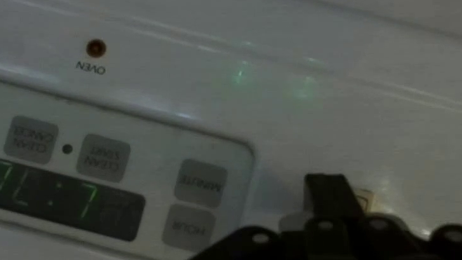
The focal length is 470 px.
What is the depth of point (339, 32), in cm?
19.1
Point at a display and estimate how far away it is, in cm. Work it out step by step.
Pixel: (85, 205)
Endpoints: (47, 219), (59, 174)
Apparent size = √((59 − 47)² + (219 − 174)²) = 47 px
True size ≈ 1.8 cm
Depth = focal length × true size ÷ apparent size = 470 × 1.8 ÷ 47 = 18.0 cm
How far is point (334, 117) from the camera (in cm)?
18.6
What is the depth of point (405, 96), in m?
0.19
